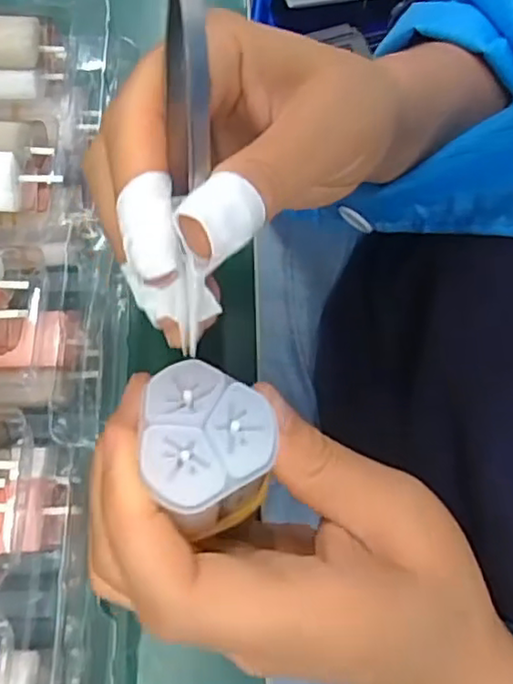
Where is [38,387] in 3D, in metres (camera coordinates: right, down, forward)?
(-0.076, 0.014, 0.228)

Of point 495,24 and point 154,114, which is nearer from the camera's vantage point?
point 154,114

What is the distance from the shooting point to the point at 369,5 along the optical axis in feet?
2.031

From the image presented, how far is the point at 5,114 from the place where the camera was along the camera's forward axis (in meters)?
0.227

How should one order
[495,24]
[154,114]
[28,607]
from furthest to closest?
[495,24] > [28,607] > [154,114]

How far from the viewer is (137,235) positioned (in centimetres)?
15.5

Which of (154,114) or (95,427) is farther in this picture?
(95,427)

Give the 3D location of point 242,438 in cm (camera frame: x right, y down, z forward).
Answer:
(-0.4, 2.2, 17.3)

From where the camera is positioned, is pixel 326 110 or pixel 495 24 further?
pixel 495 24

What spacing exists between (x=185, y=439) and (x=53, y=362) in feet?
0.268

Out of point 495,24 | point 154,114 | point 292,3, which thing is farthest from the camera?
point 292,3

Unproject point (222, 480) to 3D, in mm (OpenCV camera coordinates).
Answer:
(-9, 31, 168)

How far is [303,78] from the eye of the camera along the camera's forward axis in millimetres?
174

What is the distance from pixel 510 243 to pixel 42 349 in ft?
0.561

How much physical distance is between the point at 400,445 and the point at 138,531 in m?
0.186

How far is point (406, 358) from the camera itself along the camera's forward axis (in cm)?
31.6

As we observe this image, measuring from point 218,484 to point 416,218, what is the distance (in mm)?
168

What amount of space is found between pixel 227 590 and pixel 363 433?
7.99 inches

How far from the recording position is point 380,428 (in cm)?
34.2

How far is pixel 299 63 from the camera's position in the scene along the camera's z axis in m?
0.175

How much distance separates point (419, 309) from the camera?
0.293 metres

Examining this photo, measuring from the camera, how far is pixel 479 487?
25.0cm

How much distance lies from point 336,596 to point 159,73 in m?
0.138
